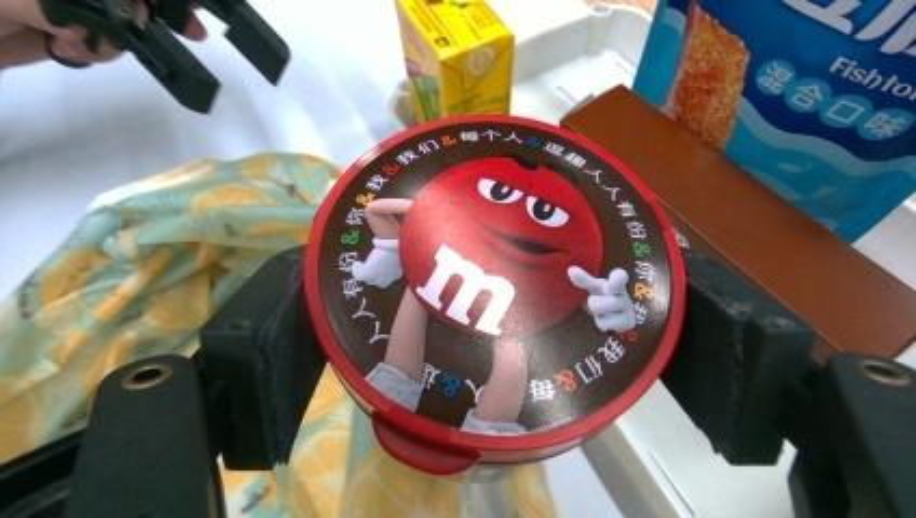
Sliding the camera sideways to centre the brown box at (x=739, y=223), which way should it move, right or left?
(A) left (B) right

B

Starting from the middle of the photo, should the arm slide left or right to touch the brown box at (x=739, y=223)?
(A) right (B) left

A

